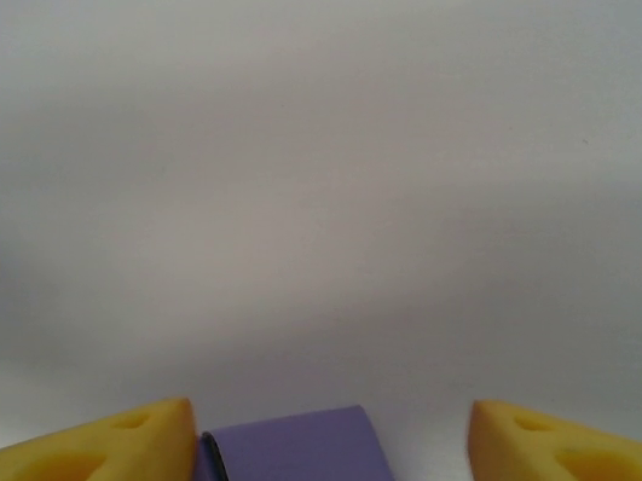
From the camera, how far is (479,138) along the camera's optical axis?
190 millimetres

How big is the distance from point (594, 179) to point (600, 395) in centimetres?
7.6

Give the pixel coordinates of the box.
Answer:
(300,469)

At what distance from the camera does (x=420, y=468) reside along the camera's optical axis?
0.531 ft

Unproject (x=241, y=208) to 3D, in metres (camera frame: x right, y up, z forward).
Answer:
(-0.038, 0.015, 0.226)

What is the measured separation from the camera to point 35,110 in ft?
1.015

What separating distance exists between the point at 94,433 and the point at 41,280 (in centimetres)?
22.3

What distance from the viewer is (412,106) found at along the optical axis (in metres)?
0.205

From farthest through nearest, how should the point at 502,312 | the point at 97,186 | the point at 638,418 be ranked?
1. the point at 97,186
2. the point at 502,312
3. the point at 638,418

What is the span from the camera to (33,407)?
238 mm

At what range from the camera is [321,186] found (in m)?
0.212

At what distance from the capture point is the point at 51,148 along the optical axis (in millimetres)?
293

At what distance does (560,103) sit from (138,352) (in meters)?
0.213

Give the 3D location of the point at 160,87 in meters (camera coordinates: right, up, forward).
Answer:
(-0.091, 0.087, 0.269)

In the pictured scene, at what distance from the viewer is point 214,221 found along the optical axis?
0.230m

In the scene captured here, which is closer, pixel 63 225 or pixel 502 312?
pixel 502 312

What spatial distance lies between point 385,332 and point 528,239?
0.211 feet

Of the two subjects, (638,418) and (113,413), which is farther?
(113,413)
